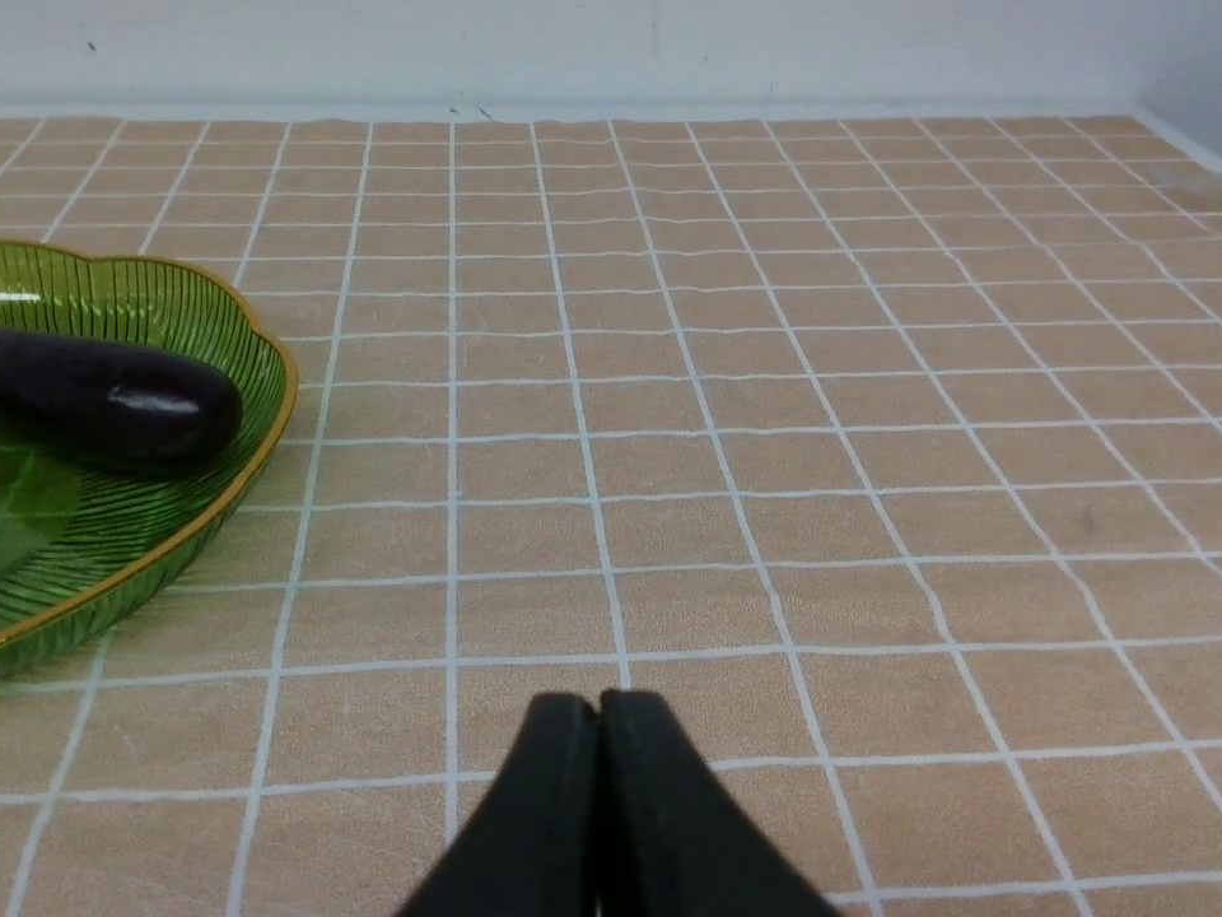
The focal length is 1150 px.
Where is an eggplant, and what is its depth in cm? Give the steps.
Location: (124, 405)
Opposite edges: (52, 450), (69, 335)
Span in the image = √((69 − 52)² + (450 − 335)²) = 116 px
Physical span ≈ 3.8 cm
Depth = focal length × physical span ÷ span in the image = 1150 × 3.8 ÷ 116 = 37.7 cm
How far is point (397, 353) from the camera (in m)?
0.469
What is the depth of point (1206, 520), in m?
0.387
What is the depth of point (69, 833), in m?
0.271
